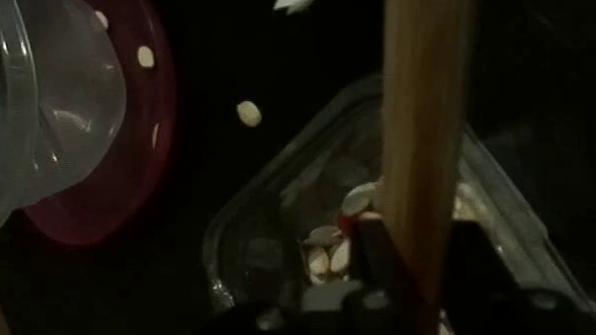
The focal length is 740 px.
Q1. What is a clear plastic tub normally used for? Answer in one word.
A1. Storage

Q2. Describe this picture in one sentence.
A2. In a dim scene, a wooden stick stands in front of a clear plastic container holding pale, seed-like pieces, with a few more pieces scattered on the dark surface and a dark pink round object at the left.

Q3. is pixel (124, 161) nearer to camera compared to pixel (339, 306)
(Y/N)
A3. N.

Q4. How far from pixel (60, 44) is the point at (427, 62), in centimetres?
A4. 33cm.

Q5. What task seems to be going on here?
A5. Small pale pieces that look like seeds seem to be being moved into or out of a clear container.

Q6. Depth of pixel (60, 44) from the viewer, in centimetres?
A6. 42cm.

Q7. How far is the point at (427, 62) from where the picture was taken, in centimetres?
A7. 13cm.

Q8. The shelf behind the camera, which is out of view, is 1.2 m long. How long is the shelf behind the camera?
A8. The shelf behind the camera is 1.2 m long.

